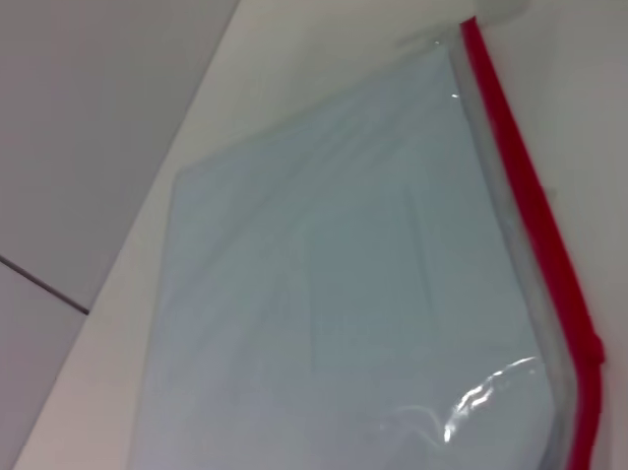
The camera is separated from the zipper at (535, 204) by 0.294 m.
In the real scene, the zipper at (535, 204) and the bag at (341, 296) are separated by 0.105 m, point to point.
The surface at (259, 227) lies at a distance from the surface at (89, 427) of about 0.159 m.
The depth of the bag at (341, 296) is 0.324 m.
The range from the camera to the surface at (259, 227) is 0.397 m.
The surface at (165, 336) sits 0.387 m from the camera.
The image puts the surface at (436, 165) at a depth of 0.343 m.
